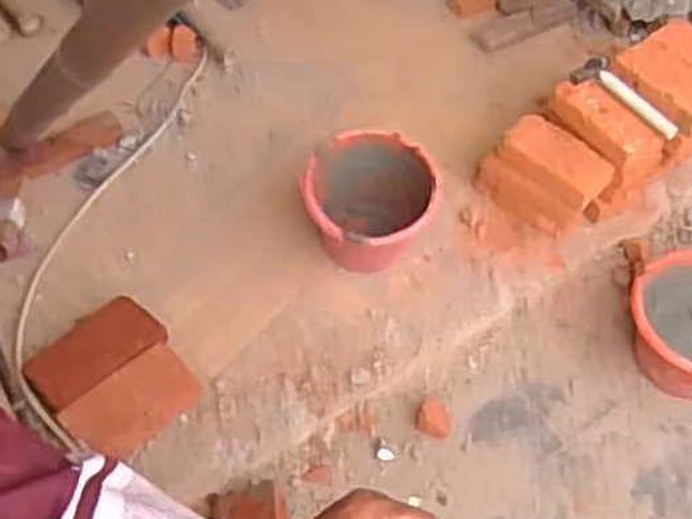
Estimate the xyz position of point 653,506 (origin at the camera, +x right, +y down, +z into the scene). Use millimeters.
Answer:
(510, 407, 1547)

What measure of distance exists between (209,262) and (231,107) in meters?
0.395

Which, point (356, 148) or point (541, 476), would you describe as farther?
point (356, 148)

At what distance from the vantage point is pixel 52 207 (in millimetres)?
1841

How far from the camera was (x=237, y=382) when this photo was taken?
5.113 ft

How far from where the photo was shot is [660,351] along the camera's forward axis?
1534 millimetres

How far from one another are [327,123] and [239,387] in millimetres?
638

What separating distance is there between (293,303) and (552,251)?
511 mm

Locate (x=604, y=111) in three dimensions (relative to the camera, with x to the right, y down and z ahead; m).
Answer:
(0.488, -0.280, 1.718)

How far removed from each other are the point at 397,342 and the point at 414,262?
0.201 m

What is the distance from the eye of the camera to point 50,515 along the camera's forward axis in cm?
40.7

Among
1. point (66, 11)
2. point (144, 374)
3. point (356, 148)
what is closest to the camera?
point (144, 374)

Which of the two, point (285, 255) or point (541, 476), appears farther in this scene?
point (285, 255)

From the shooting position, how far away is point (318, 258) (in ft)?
5.890

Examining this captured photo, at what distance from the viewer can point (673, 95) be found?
1643 mm

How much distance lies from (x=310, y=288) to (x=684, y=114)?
763 millimetres

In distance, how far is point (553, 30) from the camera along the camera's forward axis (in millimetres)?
2251

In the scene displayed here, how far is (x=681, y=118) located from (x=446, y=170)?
49.3cm

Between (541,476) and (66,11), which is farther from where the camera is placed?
(66,11)

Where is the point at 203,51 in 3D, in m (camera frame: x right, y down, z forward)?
(-0.327, -0.482, 2.116)

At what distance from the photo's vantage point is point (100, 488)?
1.428 ft

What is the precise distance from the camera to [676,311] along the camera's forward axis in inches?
62.95

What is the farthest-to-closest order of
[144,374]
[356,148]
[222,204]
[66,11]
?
[66,11] → [222,204] → [356,148] → [144,374]
